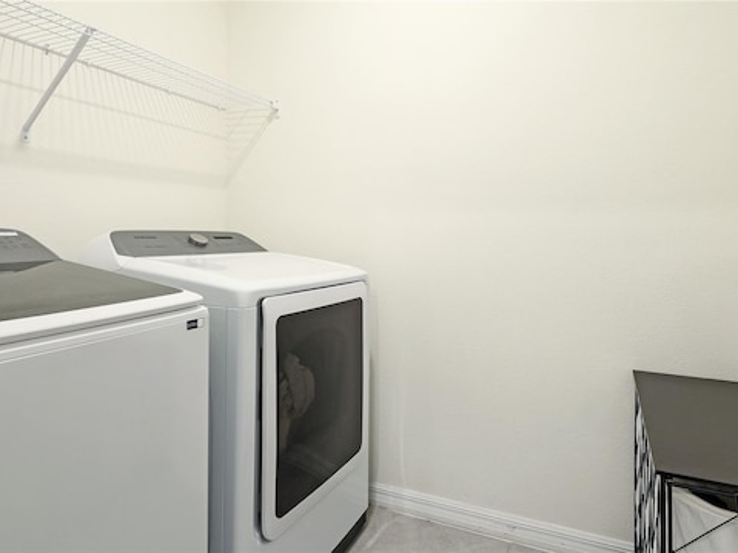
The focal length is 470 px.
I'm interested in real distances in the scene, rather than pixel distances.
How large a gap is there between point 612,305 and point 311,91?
1568 millimetres

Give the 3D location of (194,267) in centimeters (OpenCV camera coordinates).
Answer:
(-51, -3, 144)

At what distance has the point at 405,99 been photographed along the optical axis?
6.37 ft

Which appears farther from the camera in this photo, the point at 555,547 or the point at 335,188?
the point at 335,188

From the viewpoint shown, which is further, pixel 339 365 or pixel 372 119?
pixel 372 119

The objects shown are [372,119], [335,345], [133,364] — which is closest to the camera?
[133,364]

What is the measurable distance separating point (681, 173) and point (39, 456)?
182 centimetres

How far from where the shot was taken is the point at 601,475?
1627 mm

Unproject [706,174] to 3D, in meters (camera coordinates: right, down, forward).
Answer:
(1.09, -0.33, 1.44)

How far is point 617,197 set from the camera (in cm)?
158

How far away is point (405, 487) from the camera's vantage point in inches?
78.8

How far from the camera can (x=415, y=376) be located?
1.97 m

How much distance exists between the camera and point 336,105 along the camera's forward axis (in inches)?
82.7

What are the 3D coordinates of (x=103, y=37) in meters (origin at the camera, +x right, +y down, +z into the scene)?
(-0.84, -0.76, 1.57)

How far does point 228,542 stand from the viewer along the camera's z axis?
4.19 feet

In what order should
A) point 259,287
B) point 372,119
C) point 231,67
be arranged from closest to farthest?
1. point 259,287
2. point 372,119
3. point 231,67

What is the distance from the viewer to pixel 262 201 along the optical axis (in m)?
2.31

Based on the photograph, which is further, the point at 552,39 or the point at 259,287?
the point at 552,39

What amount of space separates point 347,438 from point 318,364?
1.19 feet

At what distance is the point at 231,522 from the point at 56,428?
61 centimetres

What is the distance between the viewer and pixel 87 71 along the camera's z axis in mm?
1795

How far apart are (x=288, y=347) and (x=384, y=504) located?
1051 millimetres

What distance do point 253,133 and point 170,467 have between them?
1710 mm
